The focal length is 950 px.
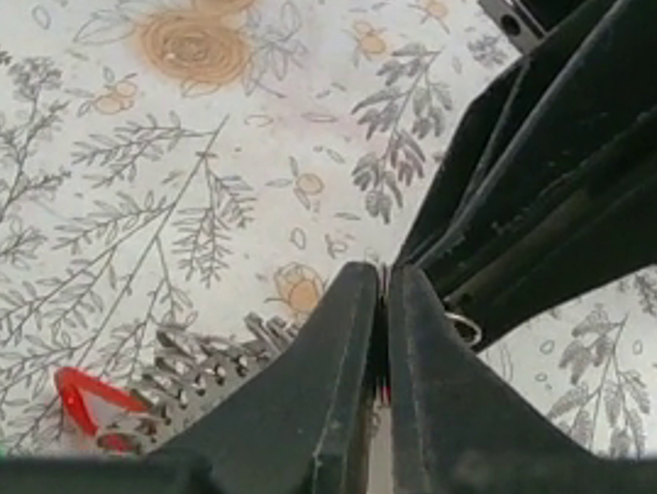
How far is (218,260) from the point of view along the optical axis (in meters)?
0.312

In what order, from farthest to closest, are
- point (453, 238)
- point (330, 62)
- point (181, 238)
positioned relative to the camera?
1. point (330, 62)
2. point (181, 238)
3. point (453, 238)

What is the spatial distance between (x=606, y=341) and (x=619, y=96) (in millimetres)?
194

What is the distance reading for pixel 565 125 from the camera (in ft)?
0.527

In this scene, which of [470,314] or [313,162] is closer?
[470,314]

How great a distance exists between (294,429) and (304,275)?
0.232 meters

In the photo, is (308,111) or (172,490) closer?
(172,490)

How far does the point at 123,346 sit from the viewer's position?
0.935 feet

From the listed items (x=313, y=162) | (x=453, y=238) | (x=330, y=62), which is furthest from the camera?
(x=330, y=62)

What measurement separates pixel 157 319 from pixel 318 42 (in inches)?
5.99

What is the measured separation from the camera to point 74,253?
0.299 m

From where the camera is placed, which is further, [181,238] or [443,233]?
[181,238]

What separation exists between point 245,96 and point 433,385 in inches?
10.87

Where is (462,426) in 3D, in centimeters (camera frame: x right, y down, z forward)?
(1.2, 1.6, 8.6)

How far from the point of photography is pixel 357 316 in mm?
119

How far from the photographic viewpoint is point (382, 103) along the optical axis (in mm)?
379

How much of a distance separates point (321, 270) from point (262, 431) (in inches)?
9.27

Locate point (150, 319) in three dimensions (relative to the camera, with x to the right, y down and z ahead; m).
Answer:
(-0.053, 0.021, 0.292)

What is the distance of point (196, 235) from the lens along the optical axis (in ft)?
1.037

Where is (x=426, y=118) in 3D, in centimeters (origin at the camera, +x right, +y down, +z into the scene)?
(4.0, -5.2, 37.9)

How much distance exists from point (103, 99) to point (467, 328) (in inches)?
8.14

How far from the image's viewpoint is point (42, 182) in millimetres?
312

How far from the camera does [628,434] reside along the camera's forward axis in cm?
31.2
